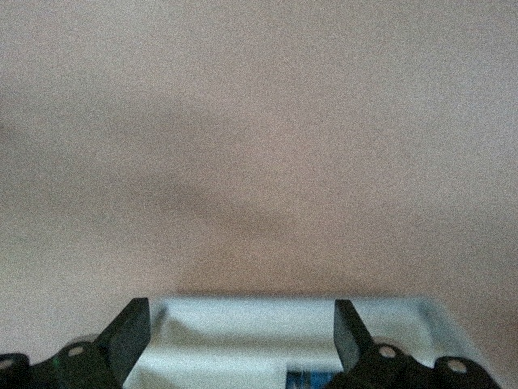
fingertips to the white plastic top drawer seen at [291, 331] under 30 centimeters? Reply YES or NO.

YES.

